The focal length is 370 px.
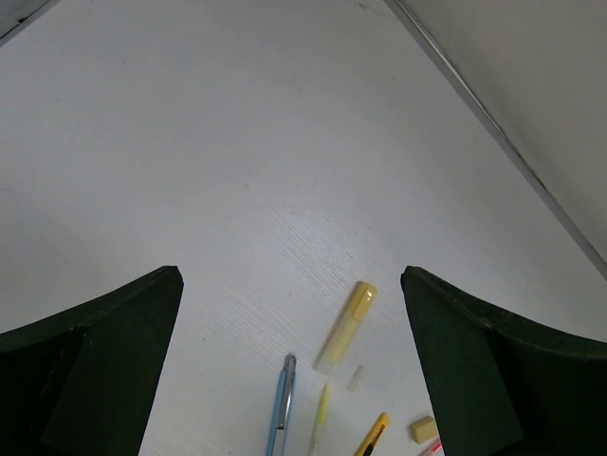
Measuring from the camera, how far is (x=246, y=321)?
412mm

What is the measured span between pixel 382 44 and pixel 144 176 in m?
0.333

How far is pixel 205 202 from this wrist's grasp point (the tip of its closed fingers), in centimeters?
27.3

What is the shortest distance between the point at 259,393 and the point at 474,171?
405mm

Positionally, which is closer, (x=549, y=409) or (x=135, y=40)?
(x=549, y=409)

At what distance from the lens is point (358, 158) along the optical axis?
1.500 ft

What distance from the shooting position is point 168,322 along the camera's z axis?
0.136 meters

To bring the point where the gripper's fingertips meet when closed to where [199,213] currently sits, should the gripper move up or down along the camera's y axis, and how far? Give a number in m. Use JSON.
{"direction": "up", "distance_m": 0.038}

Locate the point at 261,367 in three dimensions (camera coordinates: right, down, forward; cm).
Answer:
(-5.1, 15.1, 41.8)

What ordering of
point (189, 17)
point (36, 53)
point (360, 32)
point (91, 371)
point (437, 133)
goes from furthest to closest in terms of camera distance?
point (437, 133) → point (360, 32) → point (189, 17) → point (36, 53) → point (91, 371)

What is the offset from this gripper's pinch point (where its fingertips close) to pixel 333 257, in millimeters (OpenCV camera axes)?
(38, 13, 297)

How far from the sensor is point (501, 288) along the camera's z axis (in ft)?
1.741

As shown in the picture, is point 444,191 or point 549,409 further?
point 444,191

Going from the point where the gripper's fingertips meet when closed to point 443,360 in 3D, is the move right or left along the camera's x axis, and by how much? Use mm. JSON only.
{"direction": "right", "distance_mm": 46}

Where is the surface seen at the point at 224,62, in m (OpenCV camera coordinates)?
(-0.090, -0.187, 0.405)

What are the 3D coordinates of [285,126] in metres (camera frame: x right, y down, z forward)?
(-0.024, -0.122, 0.427)

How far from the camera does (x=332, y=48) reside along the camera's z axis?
0.447m

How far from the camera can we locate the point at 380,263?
467 mm

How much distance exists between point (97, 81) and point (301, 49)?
0.730 ft

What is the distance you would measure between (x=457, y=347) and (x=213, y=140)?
35.8 centimetres

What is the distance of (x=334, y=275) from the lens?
0.447 metres

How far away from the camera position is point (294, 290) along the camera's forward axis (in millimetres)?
430

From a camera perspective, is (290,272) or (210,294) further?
(290,272)

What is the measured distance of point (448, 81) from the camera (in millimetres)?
502

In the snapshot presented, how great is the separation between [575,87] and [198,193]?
440mm

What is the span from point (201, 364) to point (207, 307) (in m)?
0.061

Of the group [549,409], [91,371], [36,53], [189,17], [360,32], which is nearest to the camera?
[549,409]
